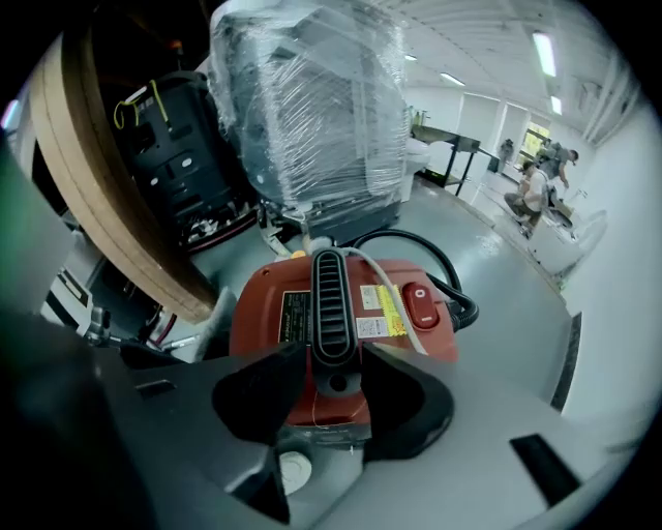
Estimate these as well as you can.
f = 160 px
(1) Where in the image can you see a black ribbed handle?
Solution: x=331, y=301
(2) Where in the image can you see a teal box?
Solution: teal box not visible
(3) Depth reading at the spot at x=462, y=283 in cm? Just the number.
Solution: 62.2
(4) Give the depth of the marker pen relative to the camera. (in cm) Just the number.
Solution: no marker pen visible
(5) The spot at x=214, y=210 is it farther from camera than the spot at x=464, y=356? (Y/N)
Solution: Y
